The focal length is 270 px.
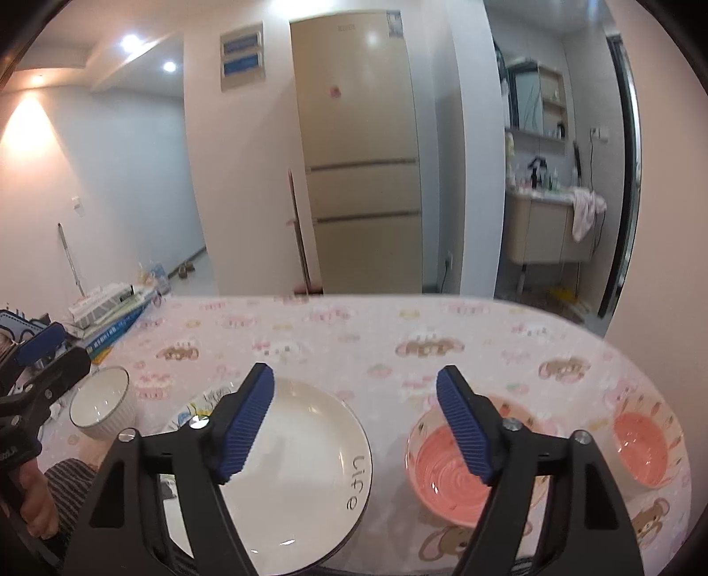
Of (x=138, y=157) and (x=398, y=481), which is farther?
(x=138, y=157)

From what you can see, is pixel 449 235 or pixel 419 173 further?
pixel 449 235

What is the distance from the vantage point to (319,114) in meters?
1.006

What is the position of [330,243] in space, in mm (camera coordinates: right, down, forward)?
(-105, -253, 1296)

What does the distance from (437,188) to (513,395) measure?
5.374 feet

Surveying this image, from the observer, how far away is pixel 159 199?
2.515 meters

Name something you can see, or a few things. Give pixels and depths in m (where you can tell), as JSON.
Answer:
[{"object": "ribbed white bowl", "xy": [104, 410]}, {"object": "white plate", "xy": [310, 469], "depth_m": 0.212}, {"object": "pink bowl", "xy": [447, 479], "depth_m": 0.189}]

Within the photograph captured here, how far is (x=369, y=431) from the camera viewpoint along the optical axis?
10.22 inches

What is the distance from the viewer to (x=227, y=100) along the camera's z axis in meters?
1.322

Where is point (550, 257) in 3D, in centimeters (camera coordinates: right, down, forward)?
(125.0, -24.1, 136.8)

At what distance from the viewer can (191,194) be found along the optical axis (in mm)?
3156

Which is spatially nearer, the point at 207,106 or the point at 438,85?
the point at 438,85

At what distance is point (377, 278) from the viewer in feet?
4.521

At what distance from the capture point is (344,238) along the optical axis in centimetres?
128.1

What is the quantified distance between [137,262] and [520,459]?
322.5 cm

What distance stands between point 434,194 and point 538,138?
3.161 ft

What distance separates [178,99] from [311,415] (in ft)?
14.134

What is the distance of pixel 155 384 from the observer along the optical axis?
324 mm
